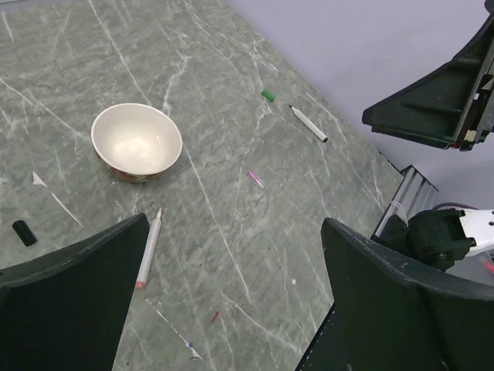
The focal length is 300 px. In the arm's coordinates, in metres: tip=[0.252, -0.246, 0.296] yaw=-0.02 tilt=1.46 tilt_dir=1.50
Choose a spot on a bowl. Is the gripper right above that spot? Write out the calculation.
Bowl: at (136, 139)
Spot straight below the gripper: (149, 315)
Error right in the picture ~ -0.066 m
Error up in the picture ~ 0.234 m
Picture right, in the arm's axes = (cos(yaw), sin(yaw)) = (cos(-0.02), sin(-0.02)) = (1.000, -0.020)
Picture up, in the arm's axes = (-sin(yaw), cos(yaw)) = (0.020, 1.000)
Move = error right * picture right + error up * picture up = -0.066 * (1.000, -0.020) + 0.234 * (0.020, 1.000) = (-0.061, 0.235) m
Goal = tip + move = (0.252, -0.246) + (-0.061, 0.235) = (0.191, -0.011) m
Distance to move = sqrt((-0.061)**2 + 0.235**2) = 0.243 m
Lined up (within 0.02 m)? 0.243 >= 0.02, so no
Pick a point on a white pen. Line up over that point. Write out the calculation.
White pen: at (157, 223)
Spot straight below the gripper: (149, 315)
Error right in the picture ~ -0.011 m (as if seen from straight overhead; perspective puts the point's pixel right of the landing spot)
Error up in the picture ~ 0.116 m
Picture right, in the arm's axes = (cos(yaw), sin(yaw)) = (cos(-0.02), sin(-0.02)) = (1.000, -0.020)
Picture up, in the arm's axes = (-sin(yaw), cos(yaw)) = (0.020, 1.000)
Move = error right * picture right + error up * picture up = -0.011 * (1.000, -0.020) + 0.116 * (0.020, 1.000) = (-0.009, 0.116) m
Goal = tip + move = (0.252, -0.246) + (-0.009, 0.116) = (0.243, -0.130) m
Distance to move = sqrt((-0.009)**2 + 0.116**2) = 0.116 m
Already lined up (within 0.02 m)? 0.116 >= 0.02, so no
